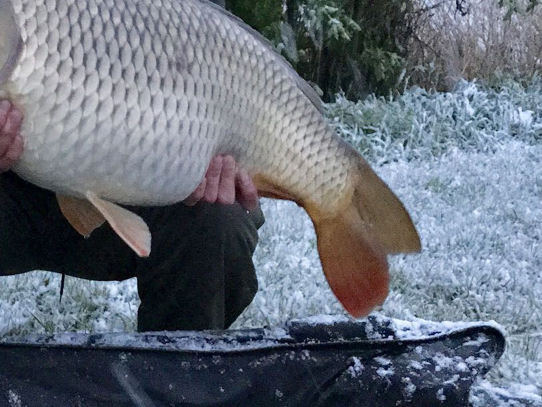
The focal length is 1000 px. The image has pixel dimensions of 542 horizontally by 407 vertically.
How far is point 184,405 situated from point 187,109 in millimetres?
405

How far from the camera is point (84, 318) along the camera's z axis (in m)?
1.82

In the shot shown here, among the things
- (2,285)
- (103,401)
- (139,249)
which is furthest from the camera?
(2,285)

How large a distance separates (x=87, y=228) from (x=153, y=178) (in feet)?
0.42

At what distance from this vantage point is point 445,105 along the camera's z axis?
413cm

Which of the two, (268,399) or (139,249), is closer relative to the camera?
(139,249)

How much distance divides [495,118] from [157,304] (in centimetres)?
281

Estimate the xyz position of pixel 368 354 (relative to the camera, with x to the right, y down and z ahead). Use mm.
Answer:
(117, 186, 1269)

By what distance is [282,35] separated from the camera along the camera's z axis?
13.3 feet

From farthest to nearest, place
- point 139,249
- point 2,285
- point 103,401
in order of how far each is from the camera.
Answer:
1. point 2,285
2. point 103,401
3. point 139,249

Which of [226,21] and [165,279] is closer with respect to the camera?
[226,21]

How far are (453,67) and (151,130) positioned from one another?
3828 millimetres

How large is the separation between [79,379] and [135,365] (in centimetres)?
7

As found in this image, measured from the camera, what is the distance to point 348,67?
14.6 feet

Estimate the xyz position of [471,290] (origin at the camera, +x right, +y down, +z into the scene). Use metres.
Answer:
(0.39, 0.17, 2.05)

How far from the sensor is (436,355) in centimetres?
126

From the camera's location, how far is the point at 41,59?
93 centimetres

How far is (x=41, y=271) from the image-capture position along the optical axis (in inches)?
75.1

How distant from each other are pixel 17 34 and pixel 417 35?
12.7 feet

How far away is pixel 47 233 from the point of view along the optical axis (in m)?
1.37

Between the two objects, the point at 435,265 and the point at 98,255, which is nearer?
the point at 98,255

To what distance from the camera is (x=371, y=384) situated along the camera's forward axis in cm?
125

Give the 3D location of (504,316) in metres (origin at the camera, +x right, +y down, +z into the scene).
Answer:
(0.42, 0.20, 1.89)
